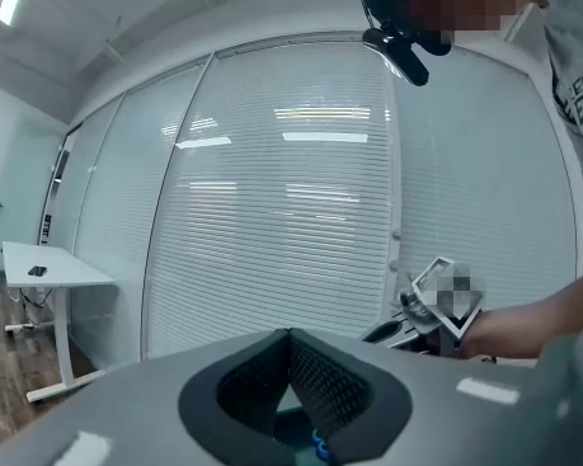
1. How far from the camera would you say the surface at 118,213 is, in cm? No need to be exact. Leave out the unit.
99
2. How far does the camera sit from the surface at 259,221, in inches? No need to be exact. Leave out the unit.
30
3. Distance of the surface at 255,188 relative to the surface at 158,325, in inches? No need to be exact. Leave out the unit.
34
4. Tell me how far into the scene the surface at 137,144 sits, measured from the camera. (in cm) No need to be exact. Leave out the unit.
106
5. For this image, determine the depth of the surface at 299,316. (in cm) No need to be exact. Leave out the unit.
67
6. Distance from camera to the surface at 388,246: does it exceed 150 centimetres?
No
